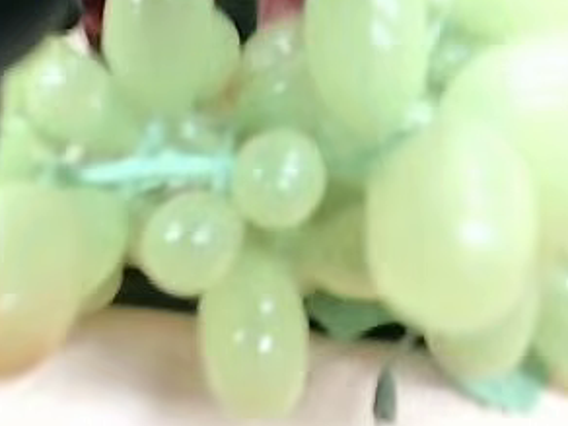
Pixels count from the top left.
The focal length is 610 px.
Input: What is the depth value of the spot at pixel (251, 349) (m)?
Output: 0.143 meters
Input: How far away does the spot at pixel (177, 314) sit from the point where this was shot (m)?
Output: 0.192 meters
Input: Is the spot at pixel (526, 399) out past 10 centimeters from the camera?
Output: yes
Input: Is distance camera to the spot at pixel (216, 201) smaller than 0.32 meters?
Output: yes
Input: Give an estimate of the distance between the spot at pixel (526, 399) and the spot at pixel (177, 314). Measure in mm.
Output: 96 millimeters
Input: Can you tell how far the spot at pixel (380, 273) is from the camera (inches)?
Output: 5.1 inches
